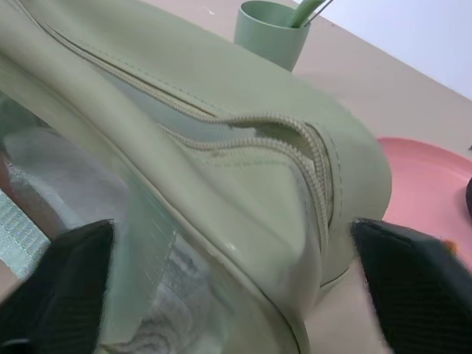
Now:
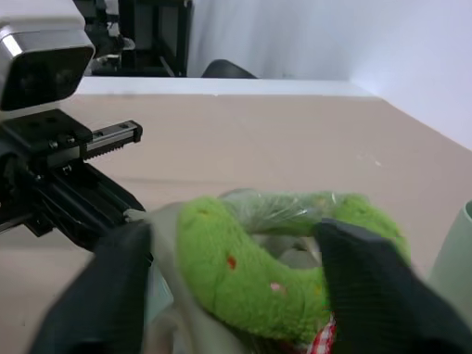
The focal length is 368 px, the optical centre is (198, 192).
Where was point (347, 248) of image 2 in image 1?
on the gripper
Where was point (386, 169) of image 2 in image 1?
[211, 18]
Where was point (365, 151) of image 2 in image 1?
[195, 6]
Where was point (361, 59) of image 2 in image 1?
out of view
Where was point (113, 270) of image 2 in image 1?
on the gripper
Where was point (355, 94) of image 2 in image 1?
out of view
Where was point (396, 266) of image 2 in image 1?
on the gripper
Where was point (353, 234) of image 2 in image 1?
on the gripper
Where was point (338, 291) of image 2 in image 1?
on the gripper
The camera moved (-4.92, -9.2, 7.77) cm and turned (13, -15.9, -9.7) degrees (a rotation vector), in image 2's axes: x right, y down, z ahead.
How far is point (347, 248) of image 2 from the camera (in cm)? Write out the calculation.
Match in image 1: it moves with the camera, so can't triangulate
Estimated depth: about 8.6 cm
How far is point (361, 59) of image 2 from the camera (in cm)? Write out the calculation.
Match in image 1: out of view, so can't triangulate
Estimated depth: about 87.6 cm
